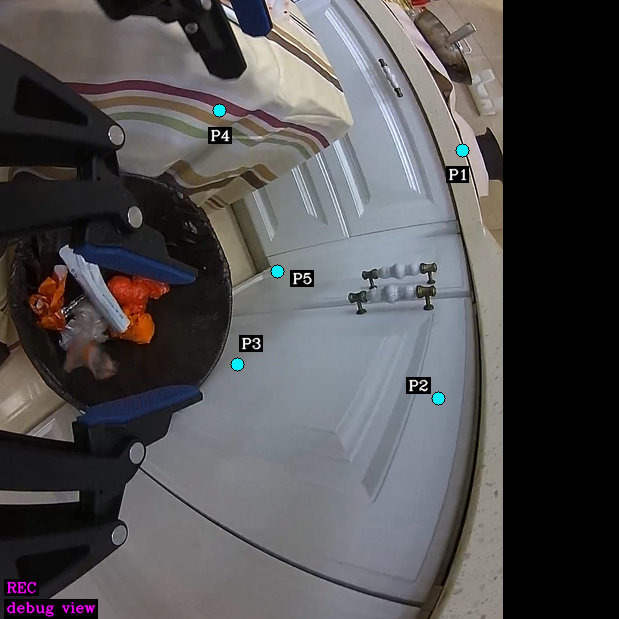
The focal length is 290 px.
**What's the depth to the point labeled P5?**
~84.8 centimeters

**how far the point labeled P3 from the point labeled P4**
~29.5 centimeters

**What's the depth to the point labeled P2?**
~16.9 centimeters

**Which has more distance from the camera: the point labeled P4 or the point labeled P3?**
the point labeled P3

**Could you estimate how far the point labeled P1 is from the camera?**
~44.4 centimeters

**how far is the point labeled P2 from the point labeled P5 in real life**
~70.5 centimeters

